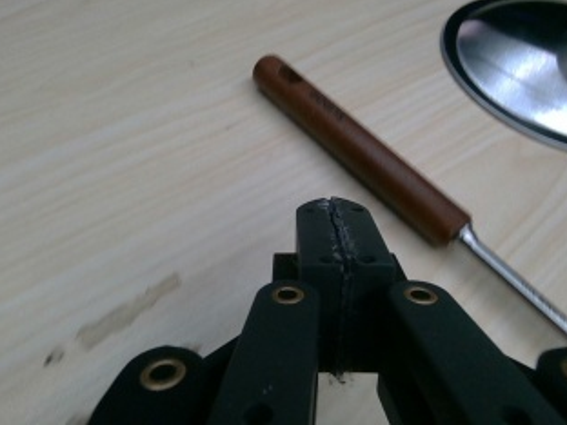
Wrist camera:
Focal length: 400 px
the brown wooden handle physical width	1.7 centimeters.
the brown wooden handle z distance from camera	15.9 centimeters.
